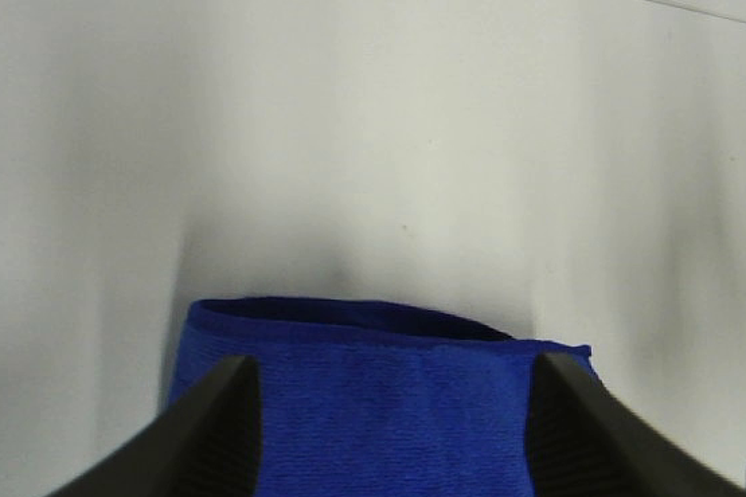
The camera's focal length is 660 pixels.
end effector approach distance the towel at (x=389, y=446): 0.082 meters
